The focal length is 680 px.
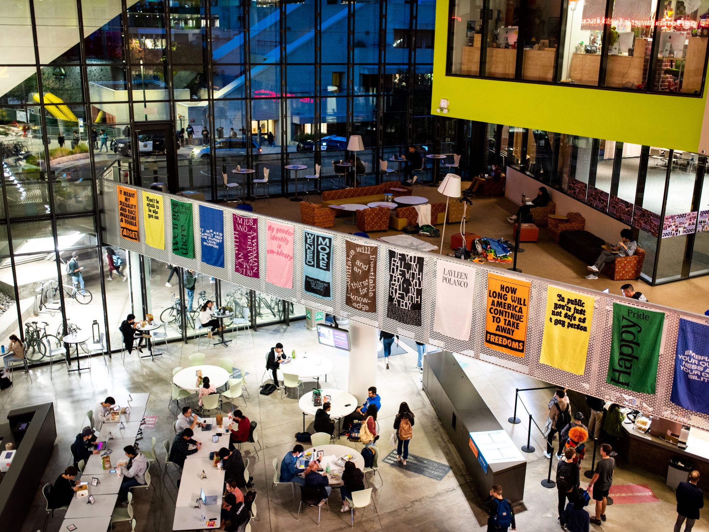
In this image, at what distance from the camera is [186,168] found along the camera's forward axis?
20.1 m

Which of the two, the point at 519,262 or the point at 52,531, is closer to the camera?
the point at 52,531

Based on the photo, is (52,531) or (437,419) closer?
(52,531)

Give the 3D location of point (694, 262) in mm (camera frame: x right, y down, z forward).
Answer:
(7731, -85, 15222)

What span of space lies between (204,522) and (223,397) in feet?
17.8

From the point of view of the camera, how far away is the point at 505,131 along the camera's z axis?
75.8ft

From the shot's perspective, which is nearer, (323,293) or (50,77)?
(323,293)

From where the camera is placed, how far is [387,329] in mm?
12334

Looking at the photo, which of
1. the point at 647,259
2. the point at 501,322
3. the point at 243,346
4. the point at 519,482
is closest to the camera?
the point at 501,322

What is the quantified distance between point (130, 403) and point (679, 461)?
11593 millimetres

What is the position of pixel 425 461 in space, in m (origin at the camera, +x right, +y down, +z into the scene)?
(1.52, 4.20, 14.49)

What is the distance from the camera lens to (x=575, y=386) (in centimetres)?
1037

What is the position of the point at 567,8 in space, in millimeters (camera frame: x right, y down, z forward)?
(4517, -5465, 14267)

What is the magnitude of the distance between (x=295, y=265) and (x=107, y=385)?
7.50m

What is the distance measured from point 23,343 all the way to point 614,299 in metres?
15.5

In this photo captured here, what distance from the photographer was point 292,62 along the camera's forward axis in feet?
69.0

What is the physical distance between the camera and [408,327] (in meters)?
12.1

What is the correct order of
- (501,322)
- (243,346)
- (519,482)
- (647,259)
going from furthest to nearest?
(243,346)
(647,259)
(519,482)
(501,322)

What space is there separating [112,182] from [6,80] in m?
3.50

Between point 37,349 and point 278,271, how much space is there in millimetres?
9111

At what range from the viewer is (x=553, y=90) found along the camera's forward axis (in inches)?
561

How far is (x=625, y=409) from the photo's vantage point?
47.8 feet

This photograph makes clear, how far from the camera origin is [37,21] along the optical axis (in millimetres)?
16558
